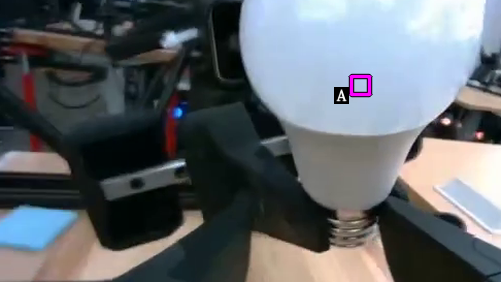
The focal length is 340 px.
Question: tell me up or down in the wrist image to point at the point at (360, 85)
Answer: up

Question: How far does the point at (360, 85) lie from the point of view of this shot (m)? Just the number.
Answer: 0.071

